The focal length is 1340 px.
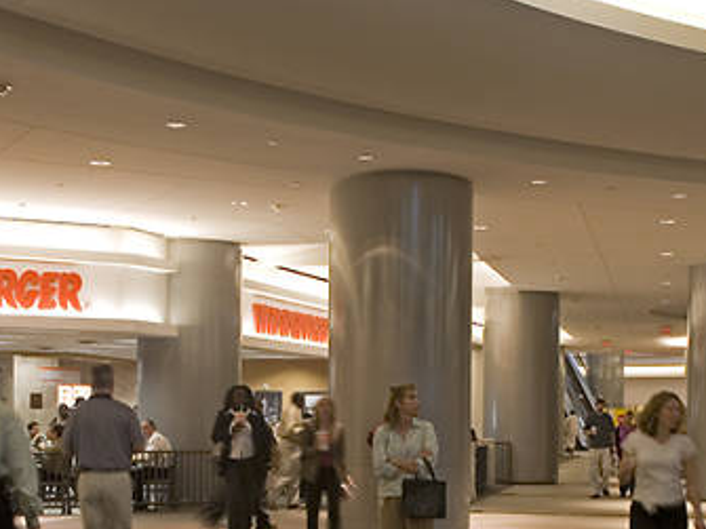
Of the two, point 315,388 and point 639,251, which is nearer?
point 639,251

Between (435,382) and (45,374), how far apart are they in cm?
1688

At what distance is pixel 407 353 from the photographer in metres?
14.3

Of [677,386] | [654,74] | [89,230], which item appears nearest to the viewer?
[654,74]

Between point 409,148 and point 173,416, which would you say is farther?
point 173,416

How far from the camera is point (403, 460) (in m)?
8.93

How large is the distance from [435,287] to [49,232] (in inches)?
295

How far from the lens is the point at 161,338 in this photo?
2091 cm

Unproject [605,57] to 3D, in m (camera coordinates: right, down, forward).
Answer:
(2.03, -1.66, 10.81)

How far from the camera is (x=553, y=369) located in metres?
29.6

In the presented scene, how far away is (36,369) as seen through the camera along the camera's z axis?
29.2 meters

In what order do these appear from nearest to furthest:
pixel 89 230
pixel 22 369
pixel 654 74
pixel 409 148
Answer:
pixel 654 74 < pixel 409 148 < pixel 89 230 < pixel 22 369

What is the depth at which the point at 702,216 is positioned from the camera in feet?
60.1

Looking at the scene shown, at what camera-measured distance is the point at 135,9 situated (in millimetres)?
9577

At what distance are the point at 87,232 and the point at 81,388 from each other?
11.6 meters

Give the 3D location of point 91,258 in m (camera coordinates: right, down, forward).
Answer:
(-3.87, -0.09, 19.80)

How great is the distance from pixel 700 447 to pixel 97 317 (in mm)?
10718

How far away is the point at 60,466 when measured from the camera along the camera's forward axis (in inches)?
752

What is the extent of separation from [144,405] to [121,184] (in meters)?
5.49

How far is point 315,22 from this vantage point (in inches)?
386

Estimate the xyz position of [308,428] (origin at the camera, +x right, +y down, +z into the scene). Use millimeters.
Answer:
(-452, 1679, 13639)

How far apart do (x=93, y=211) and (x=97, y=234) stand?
1247mm

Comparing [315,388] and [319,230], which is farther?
[315,388]
